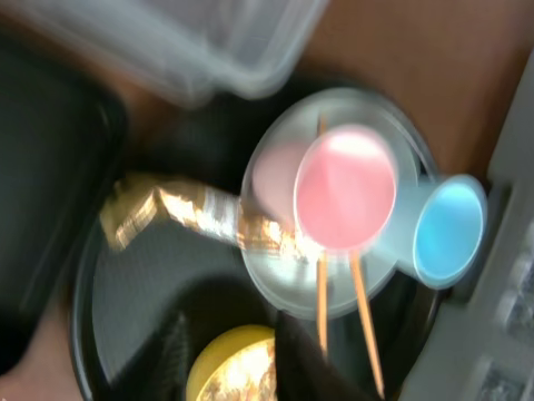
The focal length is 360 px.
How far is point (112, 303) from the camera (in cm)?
26.6
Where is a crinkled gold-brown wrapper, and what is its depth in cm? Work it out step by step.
Pixel: (151, 198)
Endpoints: (101, 211), (265, 216)
Apparent span = sqrt((265 - 101)**2 + (216 - 211)**2) = 164 px
Real span ~ 10.9 cm
Depth = focal length * real span / apparent span = 360 * 10.9 / 164 = 23.9 cm
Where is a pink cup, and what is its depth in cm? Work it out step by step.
Pixel: (345, 184)
Endpoints: (344, 126), (344, 251)
Apparent span = 251 - 126 = 125 px
Real span ~ 7.9 cm
Depth = focal length * real span / apparent span = 360 * 7.9 / 125 = 22.8 cm
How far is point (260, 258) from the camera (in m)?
0.31
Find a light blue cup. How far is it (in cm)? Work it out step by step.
Pixel: (428, 240)
Endpoints: (413, 276), (455, 176)
Apparent span = sqrt((455 - 413)**2 + (276 - 176)**2) = 108 px
Real span ~ 8.0 cm
Depth = focal length * real span / apparent span = 360 * 8.0 / 108 = 26.7 cm
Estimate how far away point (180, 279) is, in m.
0.28
